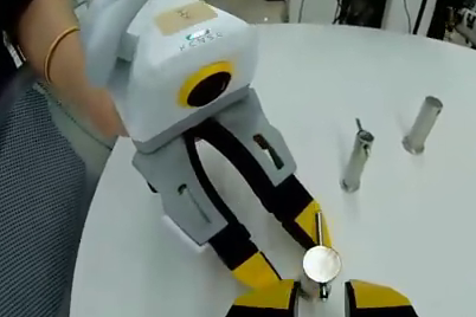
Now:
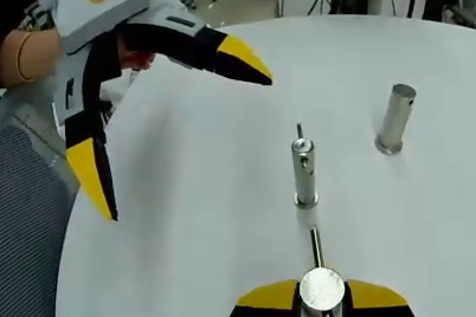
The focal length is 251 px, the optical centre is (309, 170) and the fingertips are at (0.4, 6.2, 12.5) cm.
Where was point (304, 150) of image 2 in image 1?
[368, 139]
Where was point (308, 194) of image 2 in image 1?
[355, 178]
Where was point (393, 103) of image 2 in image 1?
[424, 111]
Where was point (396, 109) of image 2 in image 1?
[426, 116]
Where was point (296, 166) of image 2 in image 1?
[355, 151]
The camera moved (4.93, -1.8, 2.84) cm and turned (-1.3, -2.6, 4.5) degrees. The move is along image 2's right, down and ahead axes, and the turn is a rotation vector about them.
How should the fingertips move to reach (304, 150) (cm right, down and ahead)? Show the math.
In image 1: (368, 139)
Lens distortion: small
With the camera's turn undone = (368, 139) rotated by (1.3, 2.6, -4.5) degrees = (377, 128)
Shift in x = 377 - 304 = 73 px
Pixels from centre = 377 - 309 = 68 px
Depth = (focal length · move right - pixels from centre · move ahead) / shift = (251 · 4.93 - 68 · 2.84) / 73 = (1237.43 - 193.12) / 73 = 1044.31 / 73 = 14.3 cm
Right of the camera = (x - centre x) · depth / focal length = (304 - 309) · 14.3 / 251 = -0.3 cm
Down from the camera = (y - centre y) · depth / focal length = (150 - 170) · 14.3 / 251 = -1.1 cm
Offset = (right, down, depth) - fingertips = (-0.3, -1.1, 14.3) - (0.4, 6.2, 12.5) = (-0.7, -7.3, 1.8) cm
Between the fingers? no
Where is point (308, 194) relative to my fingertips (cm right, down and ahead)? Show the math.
In image 1: (355, 178)
Lens distortion: small
With the camera's turn undone = (355, 178) rotated by (1.3, 2.6, -4.5) degrees = (367, 168)
Shift in x = 367 - 308 = 59 px
Pixels from centre = 367 - 309 = 58 px
Depth = (focal length · move right - pixels from centre · move ahead) / shift = (251 · 4.93 - 58 · 2.84) / 59 = (1237.43 - 164.72) / 59 = 1072.71 / 59 = 18.2 cm
Right of the camera = (x - centre x) · depth / focal length = (308 - 309) · 18.2 / 251 = -0.1 cm
Down from the camera = (y - centre y) · depth / focal length = (194 - 170) · 18.2 / 251 = 1.7 cm
Offset = (right, down, depth) - fingertips = (-0.1, 1.7, 18.2) - (0.4, 6.2, 12.5) = (-0.5, -4.5, 5.7) cm
Between the fingers? no
